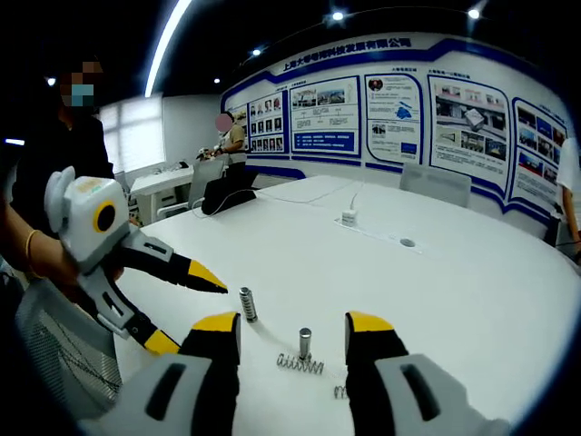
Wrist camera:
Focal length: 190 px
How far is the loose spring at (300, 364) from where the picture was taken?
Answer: approx. 17.5 cm
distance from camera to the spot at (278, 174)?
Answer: approx. 335.3 cm
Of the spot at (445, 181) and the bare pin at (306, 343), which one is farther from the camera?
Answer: the spot at (445, 181)
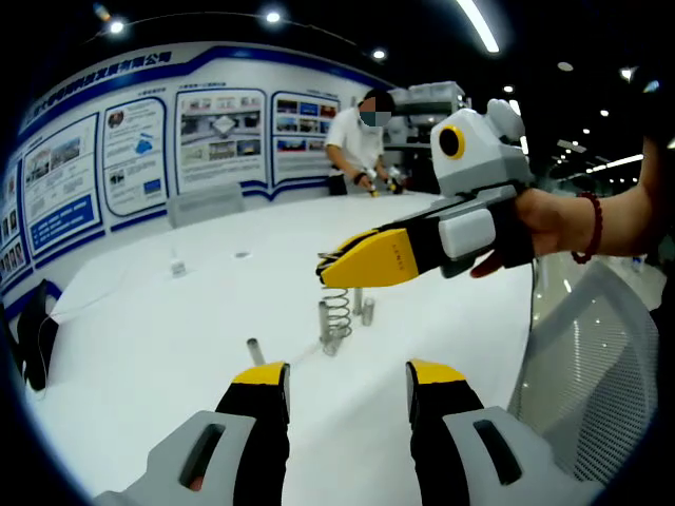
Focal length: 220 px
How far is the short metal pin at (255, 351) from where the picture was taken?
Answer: approx. 18.9 cm
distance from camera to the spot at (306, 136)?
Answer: approx. 230.9 cm
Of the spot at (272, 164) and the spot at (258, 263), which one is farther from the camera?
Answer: the spot at (272, 164)
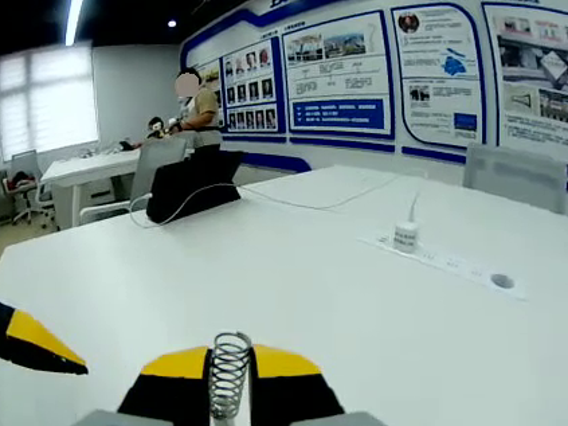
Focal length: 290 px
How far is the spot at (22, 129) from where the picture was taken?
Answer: approx. 262.9 cm
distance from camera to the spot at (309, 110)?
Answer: approx. 265.7 cm
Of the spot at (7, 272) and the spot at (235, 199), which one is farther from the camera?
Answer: the spot at (235, 199)
